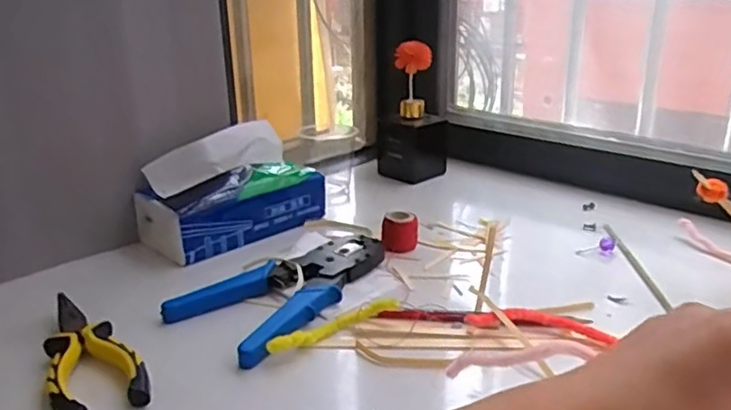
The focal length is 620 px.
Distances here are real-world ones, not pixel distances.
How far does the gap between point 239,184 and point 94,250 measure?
15.1 centimetres

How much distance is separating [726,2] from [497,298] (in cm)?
49.6

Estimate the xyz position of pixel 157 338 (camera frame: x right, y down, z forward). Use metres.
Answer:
(-0.156, 0.100, 0.461)

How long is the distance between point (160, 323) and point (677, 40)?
69.6 centimetres

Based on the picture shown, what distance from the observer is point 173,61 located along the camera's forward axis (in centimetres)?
59.8

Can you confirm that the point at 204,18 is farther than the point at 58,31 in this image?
Yes

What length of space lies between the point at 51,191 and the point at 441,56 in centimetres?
54.6

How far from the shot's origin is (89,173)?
0.566m

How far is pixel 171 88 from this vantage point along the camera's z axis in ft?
1.972

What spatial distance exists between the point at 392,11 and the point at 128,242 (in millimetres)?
490

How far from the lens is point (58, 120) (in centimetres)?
54.0

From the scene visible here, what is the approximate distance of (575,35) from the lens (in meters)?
0.873

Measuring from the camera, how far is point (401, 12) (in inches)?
34.22

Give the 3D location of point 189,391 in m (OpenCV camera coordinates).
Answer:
(-0.114, 0.121, 0.400)

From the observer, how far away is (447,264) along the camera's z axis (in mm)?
566

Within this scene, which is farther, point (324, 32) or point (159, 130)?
point (324, 32)

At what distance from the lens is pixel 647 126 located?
32.58 inches

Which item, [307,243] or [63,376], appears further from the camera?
[307,243]

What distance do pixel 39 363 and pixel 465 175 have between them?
0.548m

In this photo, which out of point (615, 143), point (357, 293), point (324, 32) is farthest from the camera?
point (324, 32)

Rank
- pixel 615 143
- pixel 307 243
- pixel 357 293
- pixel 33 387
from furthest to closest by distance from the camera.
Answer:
pixel 615 143
pixel 307 243
pixel 357 293
pixel 33 387

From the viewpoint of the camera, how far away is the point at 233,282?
0.509 m

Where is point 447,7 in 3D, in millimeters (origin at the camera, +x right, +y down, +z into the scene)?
(114, -273, 850)
